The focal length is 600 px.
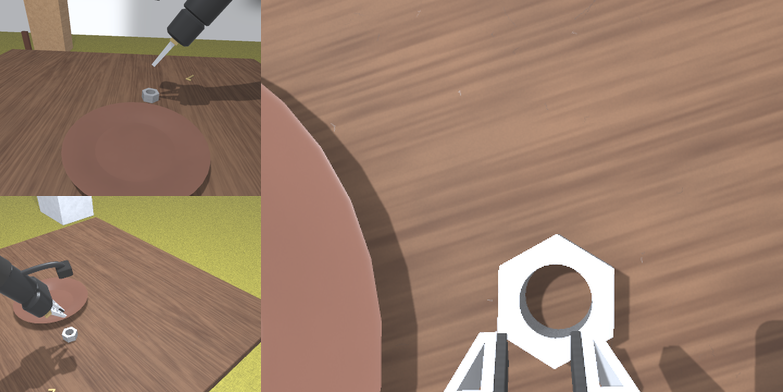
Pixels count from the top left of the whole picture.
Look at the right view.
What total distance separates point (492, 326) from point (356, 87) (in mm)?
105

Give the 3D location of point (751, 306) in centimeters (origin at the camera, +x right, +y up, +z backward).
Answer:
(8.1, -3.9, -21.3)

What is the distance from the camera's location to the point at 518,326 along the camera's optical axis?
0.661ft

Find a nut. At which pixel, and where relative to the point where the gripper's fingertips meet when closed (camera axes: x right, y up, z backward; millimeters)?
(523,319), offset (-3, -9, -73)

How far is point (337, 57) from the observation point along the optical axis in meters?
0.236

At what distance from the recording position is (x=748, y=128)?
0.713ft

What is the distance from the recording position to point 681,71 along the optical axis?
0.727 ft

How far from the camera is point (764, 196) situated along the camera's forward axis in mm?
215

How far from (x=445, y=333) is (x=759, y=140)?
13.5cm

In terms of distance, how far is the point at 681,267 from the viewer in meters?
0.217

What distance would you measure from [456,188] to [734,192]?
0.335ft

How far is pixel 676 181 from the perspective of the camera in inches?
8.62

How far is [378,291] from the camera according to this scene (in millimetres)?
228

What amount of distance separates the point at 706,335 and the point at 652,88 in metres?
0.091

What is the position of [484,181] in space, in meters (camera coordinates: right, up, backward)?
(-0.014, 0.005, -0.227)
